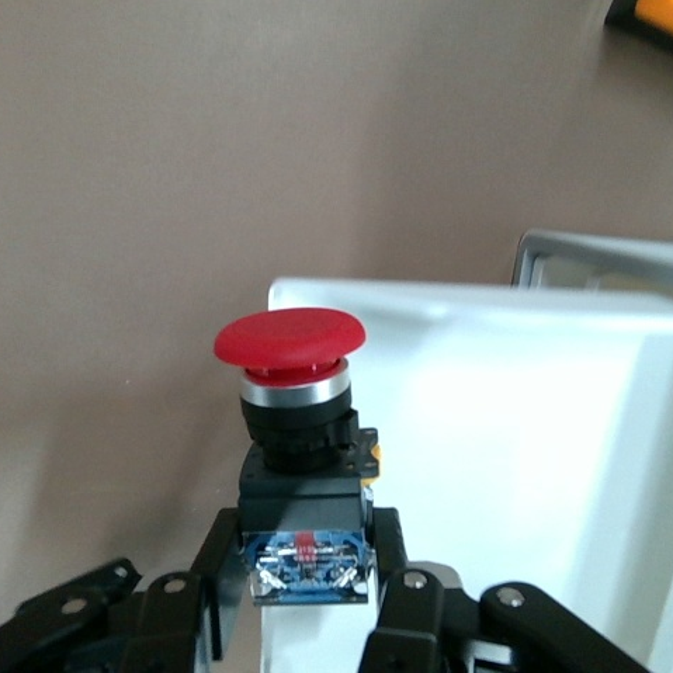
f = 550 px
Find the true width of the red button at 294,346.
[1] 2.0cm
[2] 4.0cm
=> 2
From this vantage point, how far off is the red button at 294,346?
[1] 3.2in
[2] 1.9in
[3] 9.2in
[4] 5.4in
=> 4
